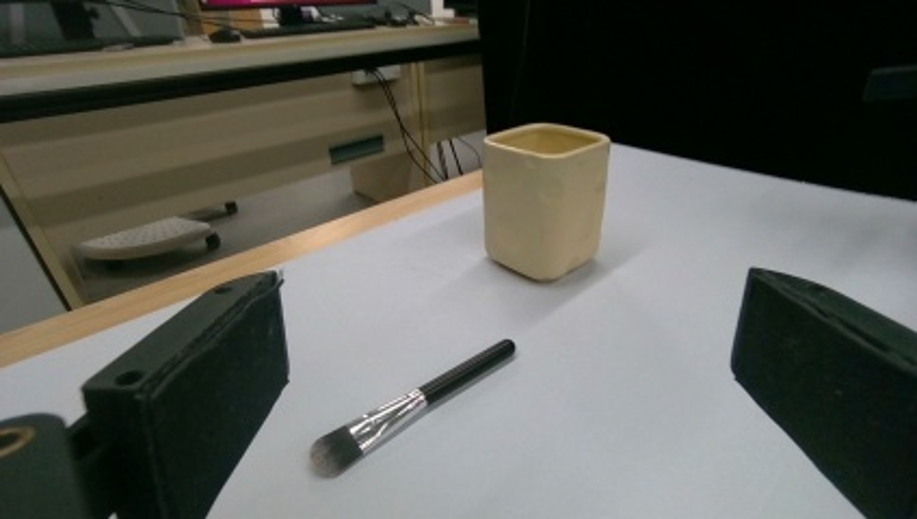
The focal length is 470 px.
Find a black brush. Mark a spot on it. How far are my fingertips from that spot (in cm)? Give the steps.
Where the fingertips would meet: pixel (499, 290), depth ≈ 11.4 cm
Black brush: pixel (351, 440), depth ≈ 24.9 cm
Ahead = object depth - fingertip depth = 24.9 - 11.4 = 13.5 cm
Right of the fingertips ≈ -6.7 cm
Down from the fingertips ≈ 8.9 cm
Total distance = √(ahead² + right² + down²) = √(13.5² + (-6.7)² + 8.9²) = 17.5 cm
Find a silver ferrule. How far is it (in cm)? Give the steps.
Position in the image: (383, 420)
Opposite edges: (355, 440), (423, 394)
Apparent span = √((423 - 355)² + (440 - 394)²) = 82 px
Physical span ≈ 4.5 cm
Depth = focal length × physical span / apparent span = 470 × 4.5 / 82 = 25.8 cm
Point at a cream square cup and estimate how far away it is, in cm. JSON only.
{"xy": [546, 158], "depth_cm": 33.2}
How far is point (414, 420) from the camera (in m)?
0.27
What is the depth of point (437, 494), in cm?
22.8
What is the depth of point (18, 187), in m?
1.07
